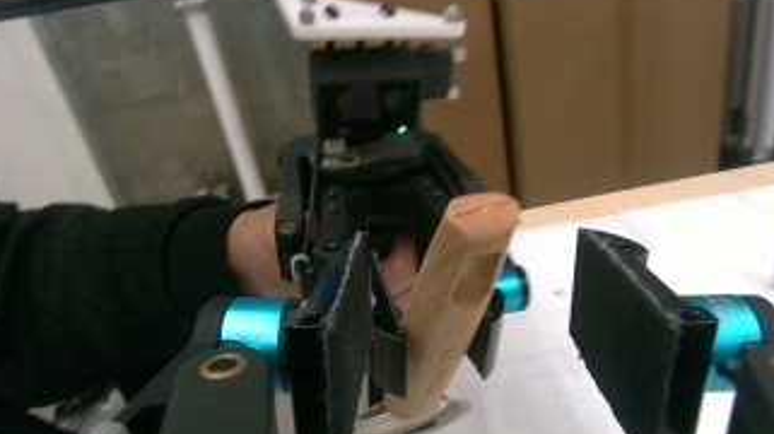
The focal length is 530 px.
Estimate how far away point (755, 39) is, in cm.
178.4
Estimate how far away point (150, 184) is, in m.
2.13
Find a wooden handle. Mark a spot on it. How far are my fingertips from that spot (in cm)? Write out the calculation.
Where the fingertips would meet: pixel (461, 282), depth ≈ 11.2 cm
Wooden handle: pixel (452, 288), depth ≈ 11.6 cm
Ahead = object depth - fingertip depth = 11.6 - 11.2 = 0.4 cm
Right of the fingertips ≈ -0.2 cm
Down from the fingertips ≈ 0.1 cm
Distance = √(ahead² + right² + down²) = √(0.4² + (-0.2)² + 0.1²) = 0.5 cm
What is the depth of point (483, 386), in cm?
35.5
